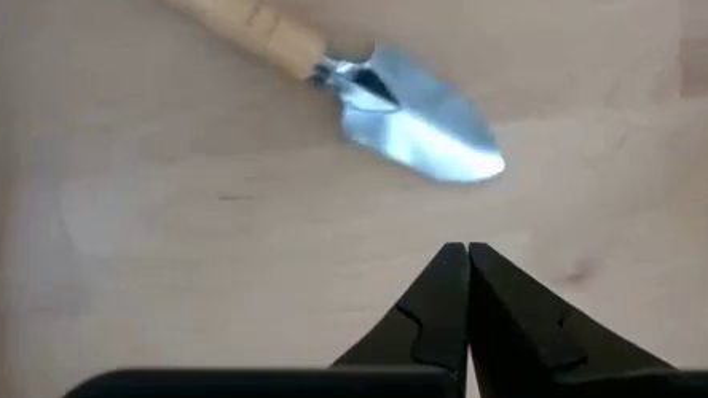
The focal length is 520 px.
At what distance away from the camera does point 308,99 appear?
18.7 centimetres

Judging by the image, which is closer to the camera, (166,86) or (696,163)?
(166,86)

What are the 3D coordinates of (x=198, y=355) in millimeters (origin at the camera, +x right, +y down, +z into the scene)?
(-56, 57, 199)

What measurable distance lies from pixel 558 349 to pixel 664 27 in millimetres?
199

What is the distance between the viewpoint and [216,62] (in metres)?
0.181

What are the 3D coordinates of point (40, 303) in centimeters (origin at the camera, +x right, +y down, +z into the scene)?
(-10.4, 3.5, 18.7)

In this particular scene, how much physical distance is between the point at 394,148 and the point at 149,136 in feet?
0.277

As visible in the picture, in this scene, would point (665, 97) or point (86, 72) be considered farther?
point (665, 97)

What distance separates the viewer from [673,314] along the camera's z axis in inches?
8.99

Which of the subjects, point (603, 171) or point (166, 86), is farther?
point (603, 171)

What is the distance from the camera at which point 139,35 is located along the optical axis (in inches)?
6.92

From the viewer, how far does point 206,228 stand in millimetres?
190

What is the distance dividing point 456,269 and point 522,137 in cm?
12.9

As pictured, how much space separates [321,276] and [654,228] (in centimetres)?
14.9

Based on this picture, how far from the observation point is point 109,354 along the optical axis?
193 millimetres

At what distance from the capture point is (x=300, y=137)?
0.189 meters

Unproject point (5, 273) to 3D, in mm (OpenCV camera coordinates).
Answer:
(-114, 24, 183)

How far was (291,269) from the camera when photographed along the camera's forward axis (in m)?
0.198

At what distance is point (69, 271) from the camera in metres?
0.186

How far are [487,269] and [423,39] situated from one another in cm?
12.4

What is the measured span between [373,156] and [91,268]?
10.4cm
